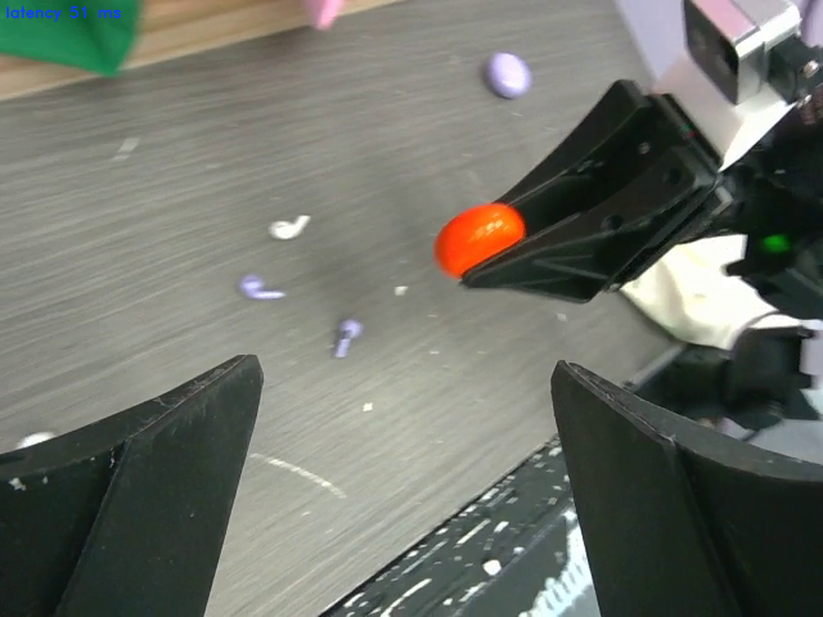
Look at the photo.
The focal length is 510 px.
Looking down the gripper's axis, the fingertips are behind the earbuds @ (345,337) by 0.159m.
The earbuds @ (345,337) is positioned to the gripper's left.
